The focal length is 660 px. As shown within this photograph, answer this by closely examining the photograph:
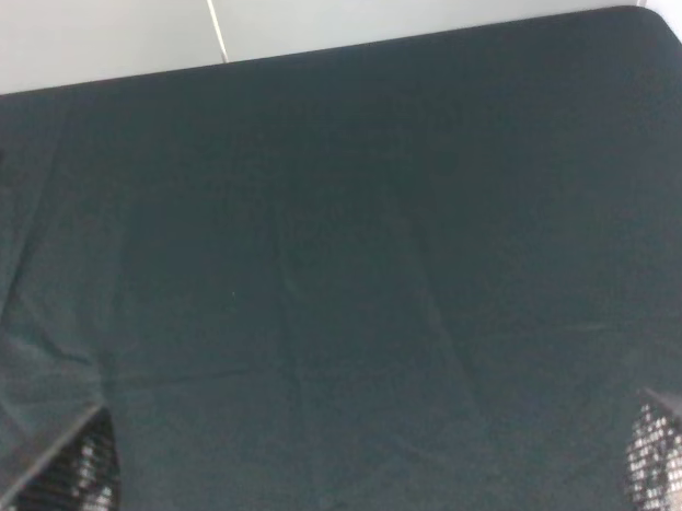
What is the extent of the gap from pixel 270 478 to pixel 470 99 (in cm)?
37.4

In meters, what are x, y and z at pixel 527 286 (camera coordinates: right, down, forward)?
(0.125, 0.021, 0.449)

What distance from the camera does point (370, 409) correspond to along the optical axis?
401 mm

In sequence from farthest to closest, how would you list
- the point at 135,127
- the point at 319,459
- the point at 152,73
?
the point at 152,73 > the point at 135,127 > the point at 319,459

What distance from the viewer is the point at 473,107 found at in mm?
585

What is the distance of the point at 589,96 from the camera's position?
1.895 ft

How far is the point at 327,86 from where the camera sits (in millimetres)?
625

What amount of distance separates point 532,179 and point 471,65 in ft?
0.549

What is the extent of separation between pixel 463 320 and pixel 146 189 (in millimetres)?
282

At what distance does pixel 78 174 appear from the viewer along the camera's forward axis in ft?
1.864

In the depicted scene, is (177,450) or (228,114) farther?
(228,114)

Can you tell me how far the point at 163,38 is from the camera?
0.668 meters

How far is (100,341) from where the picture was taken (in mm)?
450

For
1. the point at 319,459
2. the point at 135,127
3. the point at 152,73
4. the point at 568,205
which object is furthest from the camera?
the point at 152,73

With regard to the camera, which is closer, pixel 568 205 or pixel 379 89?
pixel 568 205

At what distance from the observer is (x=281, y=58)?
0.665m

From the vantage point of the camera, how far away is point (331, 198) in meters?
0.525

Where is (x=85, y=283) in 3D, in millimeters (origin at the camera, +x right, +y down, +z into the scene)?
(-184, 21, 485)

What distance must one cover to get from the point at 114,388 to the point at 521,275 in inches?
10.92

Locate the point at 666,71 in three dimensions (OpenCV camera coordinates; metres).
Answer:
(0.286, -0.162, 0.593)

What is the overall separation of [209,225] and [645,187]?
1.078 ft

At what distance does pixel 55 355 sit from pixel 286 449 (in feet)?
0.569
